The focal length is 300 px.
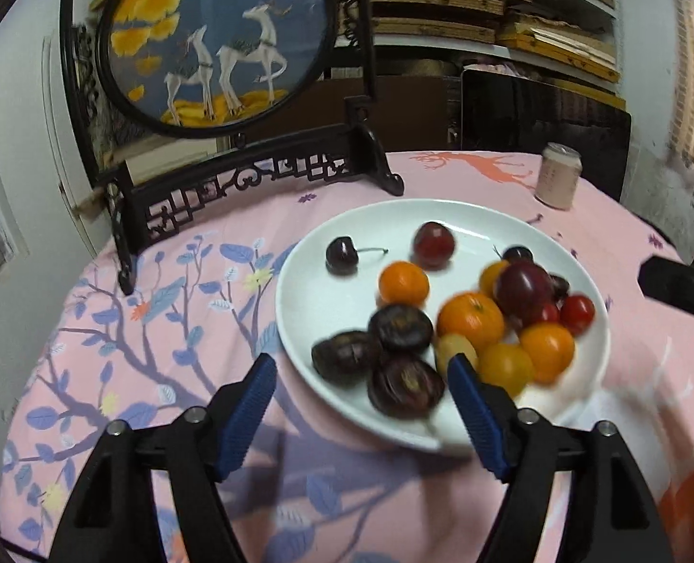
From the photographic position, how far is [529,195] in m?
0.385

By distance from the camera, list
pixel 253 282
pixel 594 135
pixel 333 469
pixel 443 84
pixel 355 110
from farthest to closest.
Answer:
pixel 594 135, pixel 443 84, pixel 355 110, pixel 253 282, pixel 333 469

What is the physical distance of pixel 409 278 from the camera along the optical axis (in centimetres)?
20.2

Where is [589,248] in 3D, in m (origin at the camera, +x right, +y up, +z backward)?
(0.296, 0.040, -0.270)

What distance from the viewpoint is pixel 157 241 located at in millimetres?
342

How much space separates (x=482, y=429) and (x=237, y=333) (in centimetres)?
19.4

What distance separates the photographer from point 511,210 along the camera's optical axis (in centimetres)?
34.3

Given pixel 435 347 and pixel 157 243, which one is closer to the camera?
pixel 435 347

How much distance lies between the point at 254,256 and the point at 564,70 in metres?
1.458

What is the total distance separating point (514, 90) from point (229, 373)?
47.81 inches

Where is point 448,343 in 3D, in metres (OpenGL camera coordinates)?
(0.055, -0.034, -0.152)

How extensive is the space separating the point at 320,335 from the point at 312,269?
6.4 cm

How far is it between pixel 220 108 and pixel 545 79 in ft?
4.616

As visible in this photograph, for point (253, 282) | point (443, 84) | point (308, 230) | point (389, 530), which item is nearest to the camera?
point (389, 530)

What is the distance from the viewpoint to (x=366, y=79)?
353 mm

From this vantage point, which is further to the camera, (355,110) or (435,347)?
(355,110)

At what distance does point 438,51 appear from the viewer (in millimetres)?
889

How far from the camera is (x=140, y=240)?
32.6 centimetres

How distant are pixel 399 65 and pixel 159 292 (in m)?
1.151

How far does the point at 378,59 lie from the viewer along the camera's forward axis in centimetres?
91.5

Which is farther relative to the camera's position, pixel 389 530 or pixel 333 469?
pixel 333 469

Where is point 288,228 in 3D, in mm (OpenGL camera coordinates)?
(-70, 63, -342)

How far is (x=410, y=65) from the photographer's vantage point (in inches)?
35.94
